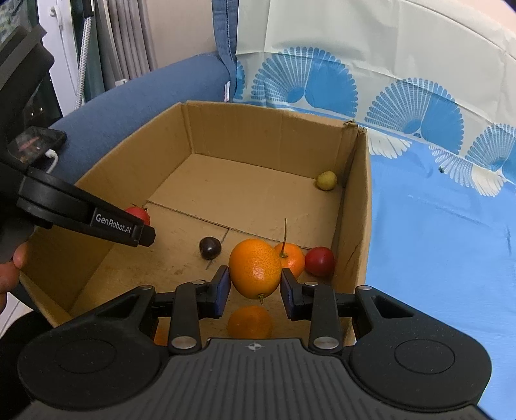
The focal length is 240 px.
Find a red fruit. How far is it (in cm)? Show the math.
Pixel: (319, 260)
Endpoints: (319, 246), (319, 276)
Apparent span = 276 − 246 = 30 px
True span ≈ 3.1 cm
Distance = focal length × true span / apparent span = 240 × 3.1 / 30 = 24.8 cm
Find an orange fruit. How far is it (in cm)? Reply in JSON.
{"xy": [250, 322], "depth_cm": 18.1}
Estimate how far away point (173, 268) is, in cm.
25.8
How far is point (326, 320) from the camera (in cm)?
6.9
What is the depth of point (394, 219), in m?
0.331
